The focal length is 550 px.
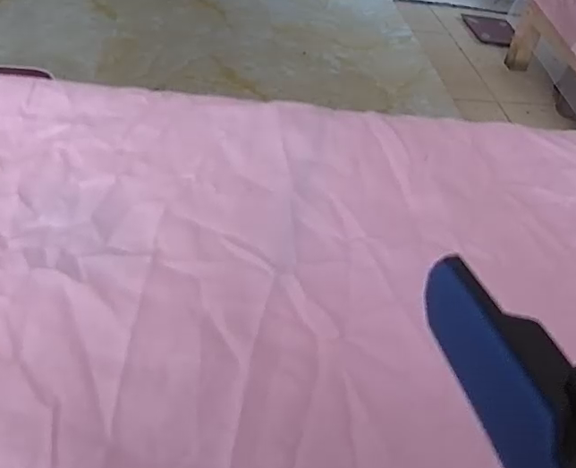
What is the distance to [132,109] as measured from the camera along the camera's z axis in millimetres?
290

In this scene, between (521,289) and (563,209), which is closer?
(521,289)

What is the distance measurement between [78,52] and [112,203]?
1678 mm

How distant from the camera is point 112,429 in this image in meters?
0.17

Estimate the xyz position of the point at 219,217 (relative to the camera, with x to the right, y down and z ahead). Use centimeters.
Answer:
(-3.1, -0.7, 24.9)

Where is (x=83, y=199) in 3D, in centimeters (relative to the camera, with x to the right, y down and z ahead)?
(-9.4, -1.4, 24.2)

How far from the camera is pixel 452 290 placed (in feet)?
0.35

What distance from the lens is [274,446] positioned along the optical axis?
0.594ft

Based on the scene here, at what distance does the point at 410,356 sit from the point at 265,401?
6.1 centimetres

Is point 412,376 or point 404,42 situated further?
point 404,42

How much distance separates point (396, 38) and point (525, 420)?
213.3 cm

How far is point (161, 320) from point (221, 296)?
0.03 m

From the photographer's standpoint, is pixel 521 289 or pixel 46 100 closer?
pixel 521 289

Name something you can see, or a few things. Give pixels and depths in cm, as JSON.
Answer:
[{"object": "desk", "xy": [268, 286], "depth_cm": 22.9}]

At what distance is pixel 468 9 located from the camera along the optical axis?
2343mm

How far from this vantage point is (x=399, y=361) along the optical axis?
213 mm

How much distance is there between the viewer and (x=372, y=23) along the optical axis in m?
2.10

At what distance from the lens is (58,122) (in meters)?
0.27
